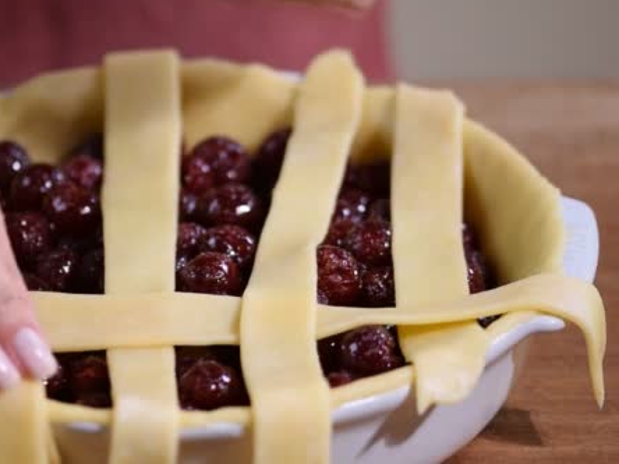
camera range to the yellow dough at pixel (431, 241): 66.2 centimetres
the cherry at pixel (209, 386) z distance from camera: 58.4 centimetres
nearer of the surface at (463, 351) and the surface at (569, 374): The surface at (463, 351)
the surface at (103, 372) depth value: 59.8 centimetres
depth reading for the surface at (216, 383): 58.5 centimetres
